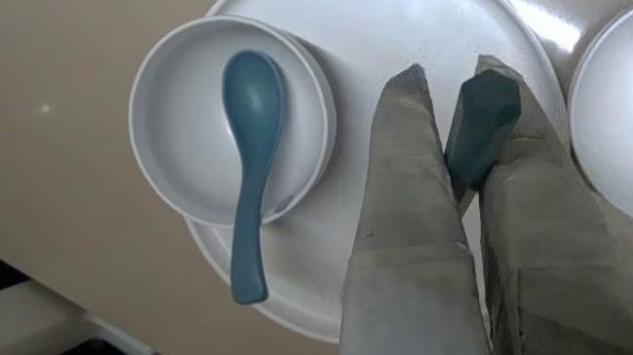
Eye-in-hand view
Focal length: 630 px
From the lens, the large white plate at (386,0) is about 0.362 m away.
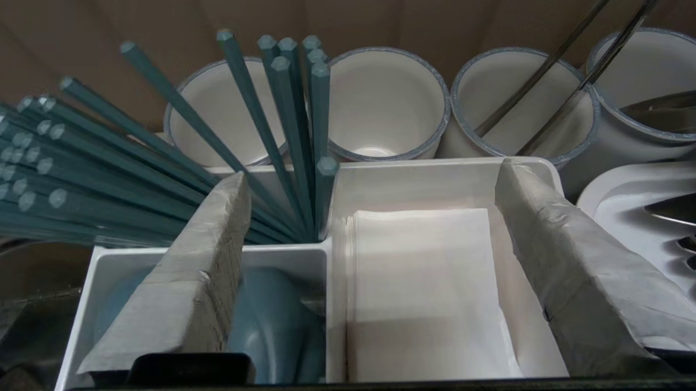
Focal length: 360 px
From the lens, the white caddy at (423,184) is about 0.247 m away.
